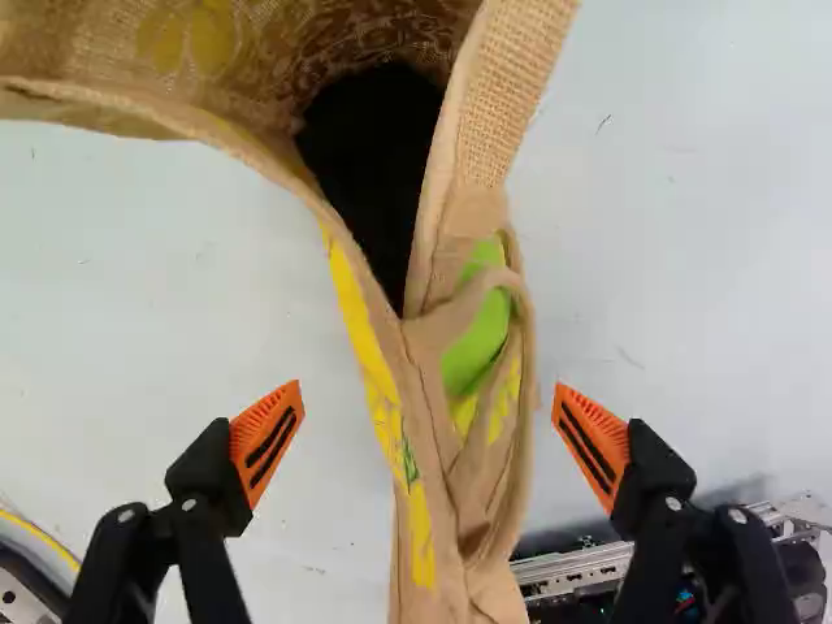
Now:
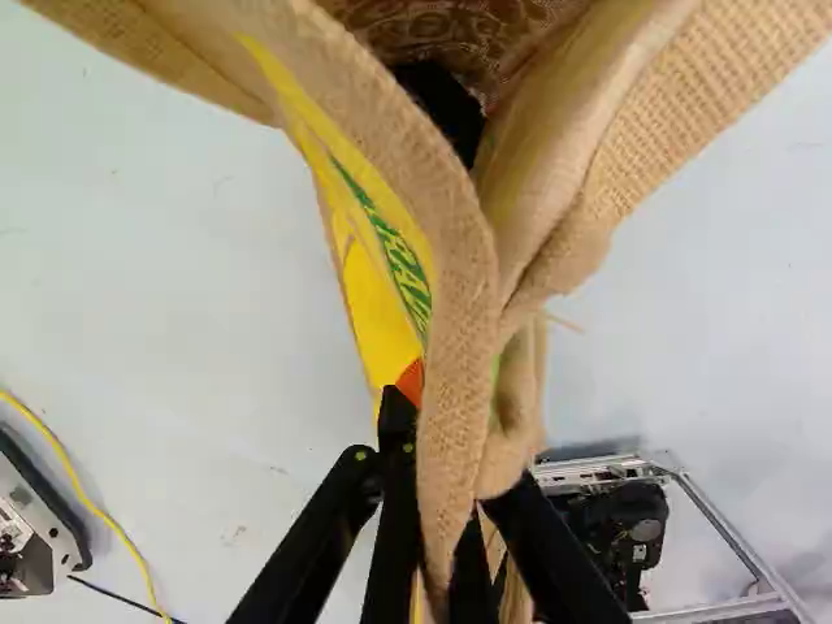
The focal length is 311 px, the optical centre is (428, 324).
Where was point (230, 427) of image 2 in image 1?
[255, 527]
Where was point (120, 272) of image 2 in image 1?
[106, 370]
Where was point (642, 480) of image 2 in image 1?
[789, 539]
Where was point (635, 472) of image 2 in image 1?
[776, 530]
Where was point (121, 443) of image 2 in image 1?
hidden
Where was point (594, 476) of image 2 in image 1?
hidden
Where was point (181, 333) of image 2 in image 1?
[183, 429]
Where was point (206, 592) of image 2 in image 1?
out of view
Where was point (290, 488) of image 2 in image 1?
[334, 588]
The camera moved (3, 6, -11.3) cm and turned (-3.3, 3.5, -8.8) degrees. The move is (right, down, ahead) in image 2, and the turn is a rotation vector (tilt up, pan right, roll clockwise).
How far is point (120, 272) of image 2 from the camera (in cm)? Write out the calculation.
Same point in image 1: (106, 370)
Lens distortion: too large to triangulate
Depth ≈ 55.1 cm
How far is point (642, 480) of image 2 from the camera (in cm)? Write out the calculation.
Same point in image 1: (789, 539)
Lens distortion: too large to triangulate
Depth ≈ 55.9 cm
